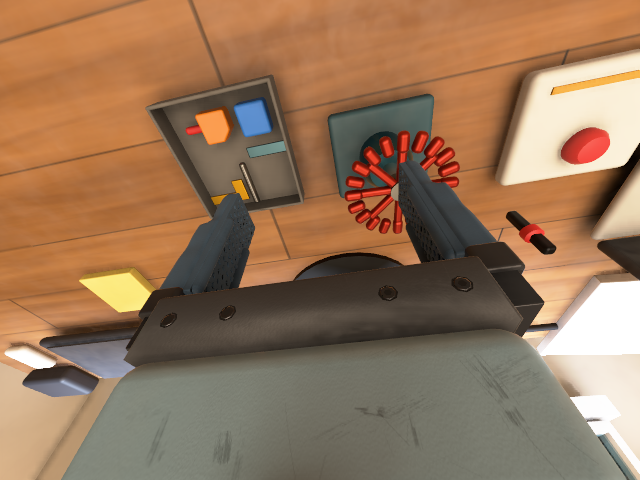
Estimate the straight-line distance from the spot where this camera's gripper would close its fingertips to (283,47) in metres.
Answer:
0.206

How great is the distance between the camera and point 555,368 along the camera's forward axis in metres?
1.041

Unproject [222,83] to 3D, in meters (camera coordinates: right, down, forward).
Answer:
(-0.110, -0.176, 0.273)

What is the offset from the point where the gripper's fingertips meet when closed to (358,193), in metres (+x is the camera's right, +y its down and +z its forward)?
(0.037, -0.019, 0.082)

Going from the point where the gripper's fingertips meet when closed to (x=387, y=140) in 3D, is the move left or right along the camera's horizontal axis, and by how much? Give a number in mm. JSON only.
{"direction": "right", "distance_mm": 56}

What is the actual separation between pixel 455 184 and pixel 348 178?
0.100 metres

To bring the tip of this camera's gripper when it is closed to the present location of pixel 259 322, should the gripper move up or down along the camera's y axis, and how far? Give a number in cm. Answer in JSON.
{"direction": "down", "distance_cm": 4.7}

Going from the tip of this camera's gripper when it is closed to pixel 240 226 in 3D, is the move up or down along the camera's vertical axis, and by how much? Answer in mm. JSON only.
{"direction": "down", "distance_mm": 18}

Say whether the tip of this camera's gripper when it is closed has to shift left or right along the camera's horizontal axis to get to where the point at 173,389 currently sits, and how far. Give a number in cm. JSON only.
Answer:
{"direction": "left", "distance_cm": 3.2}

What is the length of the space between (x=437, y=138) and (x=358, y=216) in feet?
0.320

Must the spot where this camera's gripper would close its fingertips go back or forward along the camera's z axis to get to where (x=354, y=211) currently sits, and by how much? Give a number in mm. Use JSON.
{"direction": "forward", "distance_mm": 94}

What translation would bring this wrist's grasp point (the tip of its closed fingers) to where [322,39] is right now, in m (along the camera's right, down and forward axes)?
(0.002, -0.180, 0.098)

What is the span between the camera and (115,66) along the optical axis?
26.3 cm

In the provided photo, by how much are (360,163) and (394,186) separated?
0.131 feet

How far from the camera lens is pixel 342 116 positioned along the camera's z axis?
276 mm

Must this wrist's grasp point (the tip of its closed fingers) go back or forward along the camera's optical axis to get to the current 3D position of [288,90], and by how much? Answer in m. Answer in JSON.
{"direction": "forward", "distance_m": 0.126}

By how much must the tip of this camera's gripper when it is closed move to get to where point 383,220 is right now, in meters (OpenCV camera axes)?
(0.067, 0.005, 0.106)

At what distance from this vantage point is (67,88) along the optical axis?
276mm

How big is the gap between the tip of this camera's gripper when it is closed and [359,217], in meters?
0.108

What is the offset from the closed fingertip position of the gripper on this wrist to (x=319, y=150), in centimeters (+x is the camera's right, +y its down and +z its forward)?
(-0.1, -9.3, 17.1)
